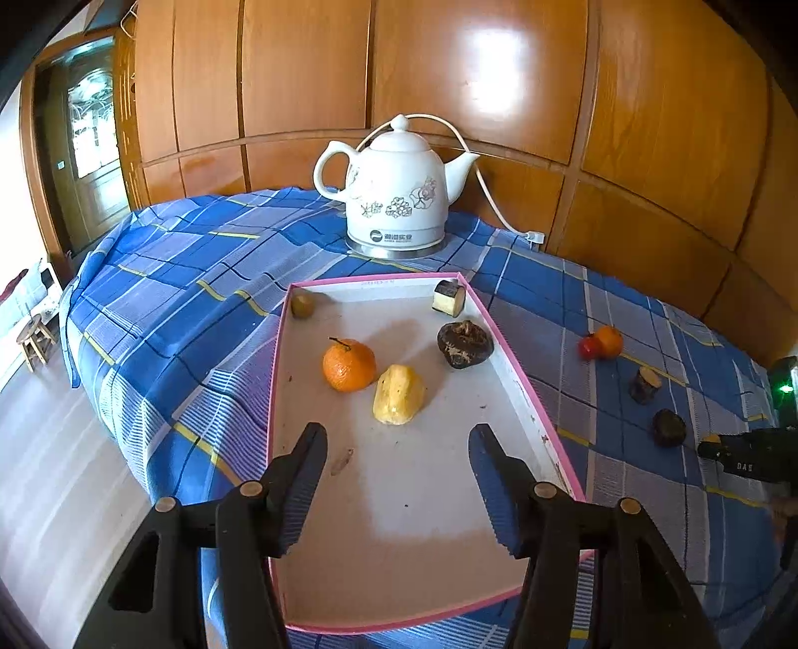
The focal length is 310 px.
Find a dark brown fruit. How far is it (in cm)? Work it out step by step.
Location: (465, 343)
Endpoints: (458, 321), (473, 366)
Span in pixels = sqrt((473 - 458)**2 + (366 - 321)**2) = 47 px
Physical span ~ 4.1 cm
Distance from the camera = focal length * physical span / span in pixels = 310 * 4.1 / 47 = 27.0 cm
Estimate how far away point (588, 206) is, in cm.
41.4
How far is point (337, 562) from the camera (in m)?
0.147
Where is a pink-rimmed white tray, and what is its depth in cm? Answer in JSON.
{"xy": [519, 380], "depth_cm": 22.9}
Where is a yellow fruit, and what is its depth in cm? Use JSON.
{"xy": [399, 395], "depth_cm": 20.9}
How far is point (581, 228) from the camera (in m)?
0.445
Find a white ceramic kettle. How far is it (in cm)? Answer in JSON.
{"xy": [394, 192], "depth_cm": 35.0}
